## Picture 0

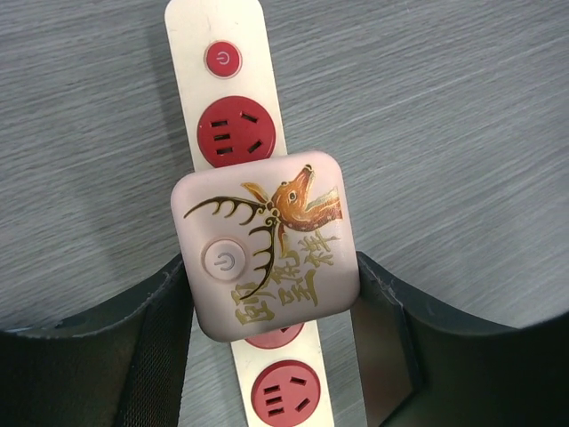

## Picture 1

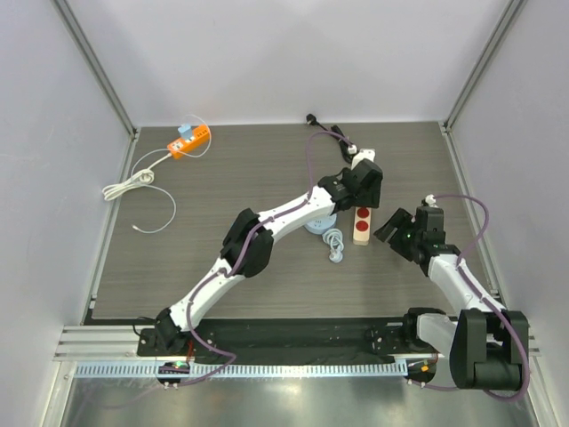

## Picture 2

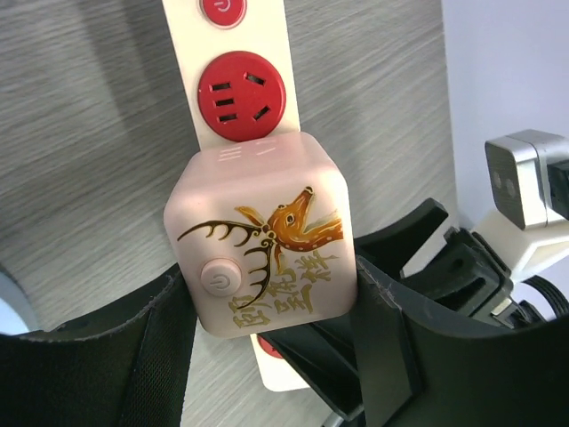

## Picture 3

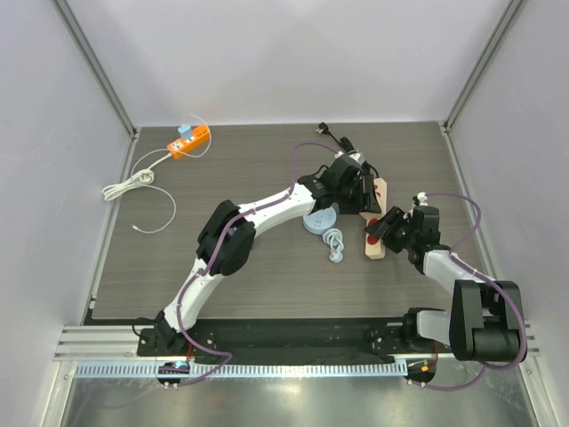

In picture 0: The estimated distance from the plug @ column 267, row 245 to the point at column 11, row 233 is 5 inches.
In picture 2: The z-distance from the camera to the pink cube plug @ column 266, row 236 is 4 inches.
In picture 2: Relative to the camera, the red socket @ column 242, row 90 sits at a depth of 5 inches.
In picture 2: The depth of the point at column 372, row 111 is 12 inches.
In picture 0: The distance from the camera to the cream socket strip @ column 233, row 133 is 6 inches.
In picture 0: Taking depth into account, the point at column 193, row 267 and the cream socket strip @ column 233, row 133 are 3 inches apart.
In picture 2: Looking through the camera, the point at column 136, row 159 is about 7 inches away.
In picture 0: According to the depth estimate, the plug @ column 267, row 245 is 5 inches from the camera.
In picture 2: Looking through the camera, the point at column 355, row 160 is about 12 inches away.
